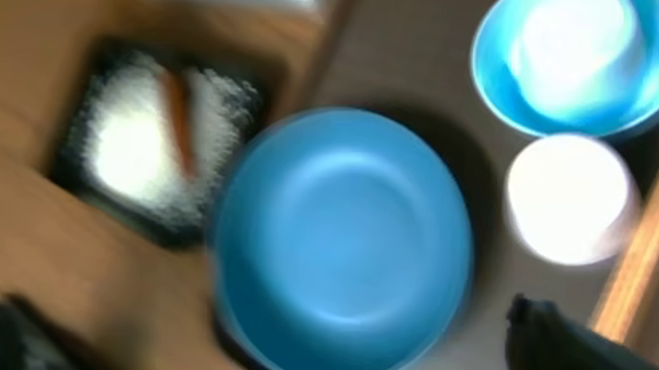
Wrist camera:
Is the tool tip closer to the dark blue plate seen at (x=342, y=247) or the white cup? Use a full sentence.
Comparing the dark blue plate with the white cup, the fingertips are nearer to the white cup.
